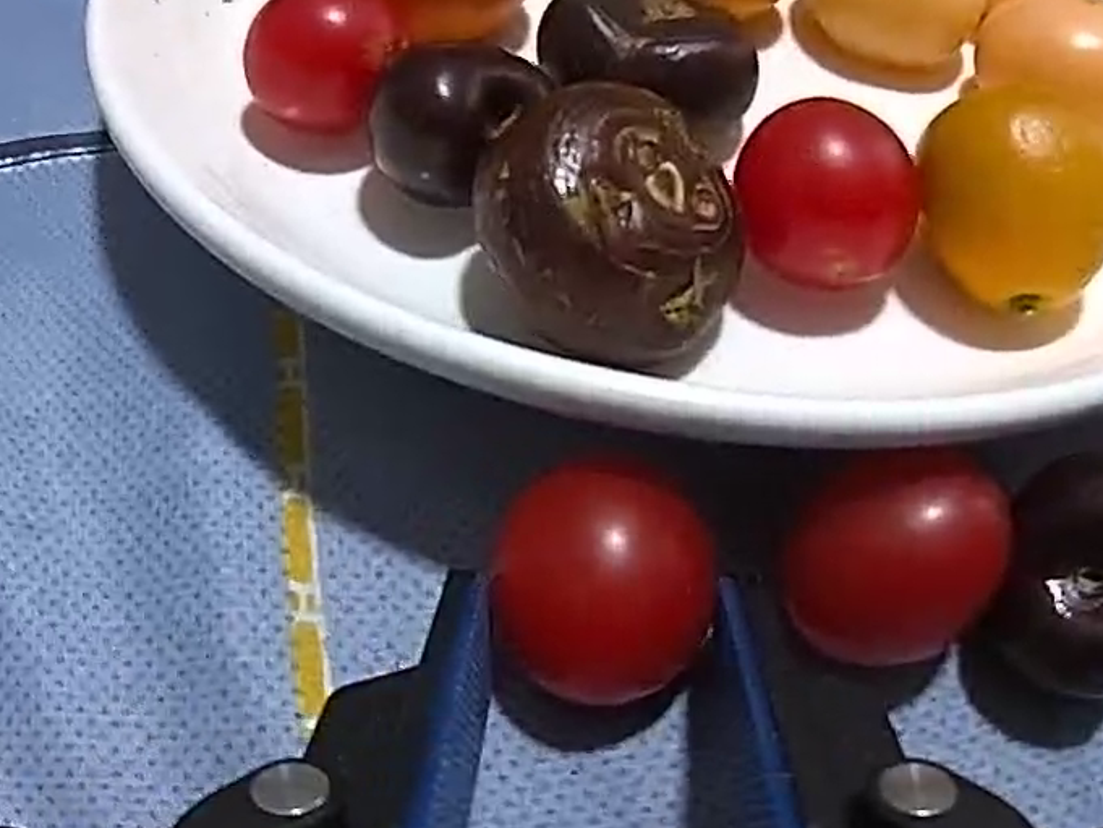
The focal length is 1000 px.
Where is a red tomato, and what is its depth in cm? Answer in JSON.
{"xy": [608, 574], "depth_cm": 11.2}
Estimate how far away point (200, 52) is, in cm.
18.2
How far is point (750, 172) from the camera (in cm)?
14.9
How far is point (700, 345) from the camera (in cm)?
15.1
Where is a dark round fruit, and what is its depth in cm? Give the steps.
Location: (446, 98)
Endpoints: (394, 182), (491, 46)
Size in the image = √((491 − 394)² + (182 − 46)²) = 167 px
True size ≈ 2.6 cm
Depth = focal length × true size ÷ size in the image = 1000 × 2.6 ÷ 167 = 15.6 cm
